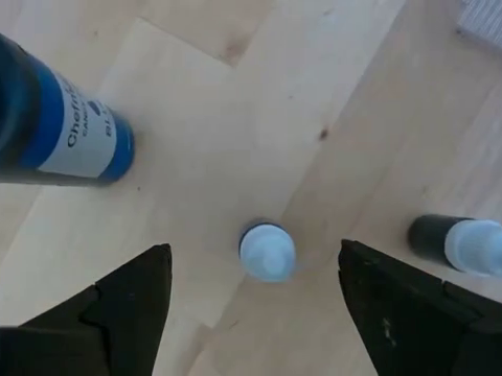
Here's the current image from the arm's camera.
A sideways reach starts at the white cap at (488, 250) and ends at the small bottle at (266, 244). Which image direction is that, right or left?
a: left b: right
a: left
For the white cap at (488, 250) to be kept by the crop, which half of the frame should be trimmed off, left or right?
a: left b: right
a: left
